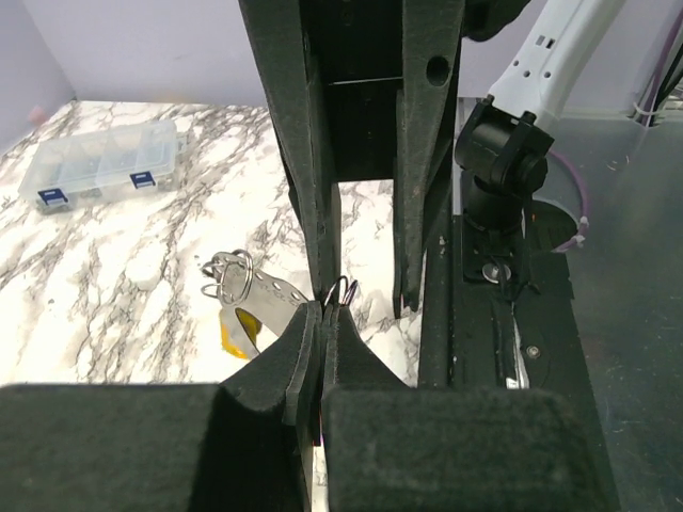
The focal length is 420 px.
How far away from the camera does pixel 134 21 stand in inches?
28.14

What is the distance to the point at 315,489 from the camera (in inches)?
12.92

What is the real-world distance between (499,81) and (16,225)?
63.7 cm

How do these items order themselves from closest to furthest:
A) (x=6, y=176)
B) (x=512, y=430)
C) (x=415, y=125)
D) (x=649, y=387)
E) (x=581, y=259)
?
(x=512, y=430) → (x=415, y=125) → (x=649, y=387) → (x=581, y=259) → (x=6, y=176)

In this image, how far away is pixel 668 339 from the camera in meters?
0.400

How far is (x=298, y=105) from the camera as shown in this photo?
14.2 cm

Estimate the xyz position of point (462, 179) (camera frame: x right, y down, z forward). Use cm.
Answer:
(15.7, -10.9, 55.9)

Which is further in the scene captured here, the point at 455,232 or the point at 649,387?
the point at 455,232

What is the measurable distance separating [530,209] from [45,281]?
60.3cm

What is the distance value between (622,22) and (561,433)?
0.765 m

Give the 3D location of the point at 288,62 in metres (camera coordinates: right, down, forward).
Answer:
(-0.019, -0.066, 0.139)

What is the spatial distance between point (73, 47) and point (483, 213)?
2.627 feet

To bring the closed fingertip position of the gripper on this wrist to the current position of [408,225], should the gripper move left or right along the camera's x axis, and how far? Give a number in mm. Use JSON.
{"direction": "right", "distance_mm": 28}

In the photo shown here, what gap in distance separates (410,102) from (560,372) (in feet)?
1.119

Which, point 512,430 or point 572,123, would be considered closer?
point 512,430

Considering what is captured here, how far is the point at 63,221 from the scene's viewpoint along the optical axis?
568 millimetres

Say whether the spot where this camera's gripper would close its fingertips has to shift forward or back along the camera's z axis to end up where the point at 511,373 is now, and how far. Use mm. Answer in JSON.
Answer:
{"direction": "forward", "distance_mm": 239}

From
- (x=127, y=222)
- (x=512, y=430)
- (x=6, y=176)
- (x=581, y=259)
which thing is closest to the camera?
(x=512, y=430)

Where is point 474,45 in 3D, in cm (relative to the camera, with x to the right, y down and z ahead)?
(20.5, -34.2, 65.7)

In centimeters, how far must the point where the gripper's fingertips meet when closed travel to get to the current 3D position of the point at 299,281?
33.0

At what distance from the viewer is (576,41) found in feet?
1.188

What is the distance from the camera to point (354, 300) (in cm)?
45.4

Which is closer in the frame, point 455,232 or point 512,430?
point 512,430

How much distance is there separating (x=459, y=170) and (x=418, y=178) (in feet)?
1.568

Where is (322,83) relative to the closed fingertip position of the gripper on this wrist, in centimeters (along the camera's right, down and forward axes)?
(-0.2, -8.7, 1.1)

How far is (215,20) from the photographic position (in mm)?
690

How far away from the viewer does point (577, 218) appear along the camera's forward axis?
0.518 m
